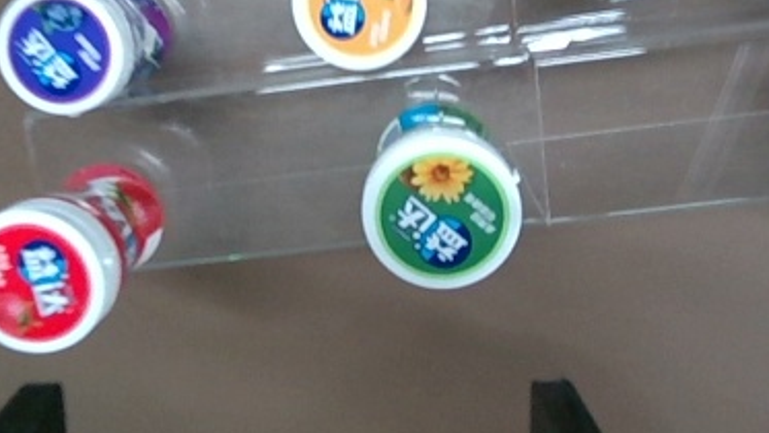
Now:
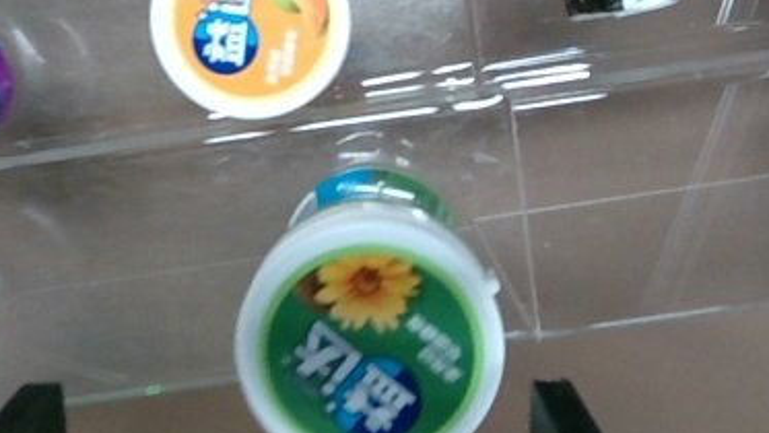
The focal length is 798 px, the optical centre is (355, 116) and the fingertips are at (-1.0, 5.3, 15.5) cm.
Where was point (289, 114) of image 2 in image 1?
[384, 67]
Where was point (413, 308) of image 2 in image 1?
[468, 189]
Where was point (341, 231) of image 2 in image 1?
[425, 143]
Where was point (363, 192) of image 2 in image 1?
[430, 121]
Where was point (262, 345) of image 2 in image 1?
[378, 209]
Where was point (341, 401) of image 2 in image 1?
[424, 242]
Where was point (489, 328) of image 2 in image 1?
[513, 203]
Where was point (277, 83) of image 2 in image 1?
[376, 46]
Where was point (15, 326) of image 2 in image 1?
[190, 206]
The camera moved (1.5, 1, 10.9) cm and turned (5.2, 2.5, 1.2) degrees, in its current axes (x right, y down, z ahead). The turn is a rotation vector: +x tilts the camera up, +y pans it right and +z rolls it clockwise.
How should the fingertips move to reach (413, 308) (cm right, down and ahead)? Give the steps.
Match in image 1: (468, 189)
Lens distortion: small
Without the rotation = (468, 189) rotated by (-5.2, -2.5, -1.2) degrees = (436, 260)
Shift in y = 260 - 308 = -48 px
Pixels from centre = 260 - 116 = 144 px
Depth = (focal length * move down - pixels from centre * move ahead) / shift = (798 * 1 - 144 * 10.9) / (-48) = (798 - 1569.6) / (-48) = -771.6 / (-48) = 16.1 cm
Right of the camera = (x - centre x) * depth / focal length = (413 - 355) * 16.1 / 798 = 1.2 cm
Down from the camera = (y - centre y) * depth / focal length = (308 - 116) * 16.1 / 798 = 3.9 cm
From the fingertips = (right, down, depth) - fingertips = (1.2, 3.9, 16.1) - (-1.0, 5.3, 15.5) = (2.2, -1.4, 0.6) cm
Between the fingers? maybe
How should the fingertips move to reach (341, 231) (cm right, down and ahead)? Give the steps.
Match in image 1: (425, 143)
Lens distortion: small
Without the rotation = (425, 143) rotated by (-5.2, -2.5, -1.2) degrees = (392, 215)
Shift in x = 392 - 341 = 51 px
Pixels from centre = 392 - 355 = 37 px
Depth = (focal length * move right - pixels from centre * move ahead) / shift = (798 * 1.5 - 37 * 10.9) / 51 = (1197 - 403.3) / 51 = 793.7 / 51 = 15.6 cm
Right of the camera = (x - centre x) * depth / focal length = (341 - 355) * 15.6 / 798 = -0.3 cm
Down from the camera = (y - centre y) * depth / focal length = (231 - 116) * 15.6 / 798 = 2.2 cm
From the fingertips = (right, down, depth) - fingertips = (-0.3, 2.2, 15.6) - (-1.0, 5.3, 15.5) = (0.7, -3.1, 0.1) cm
Between the fingers? no
